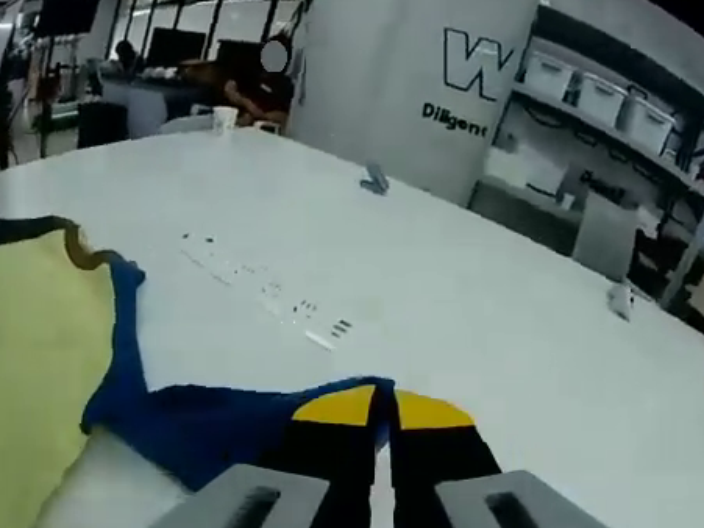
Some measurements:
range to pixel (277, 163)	71.9 cm
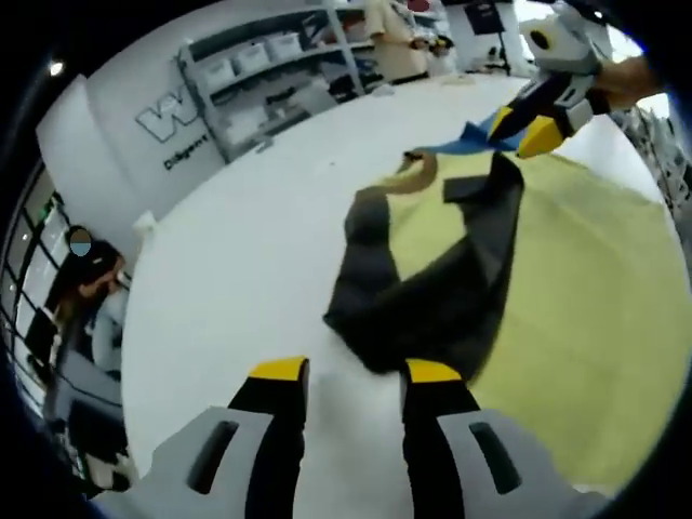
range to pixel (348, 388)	12.8 cm
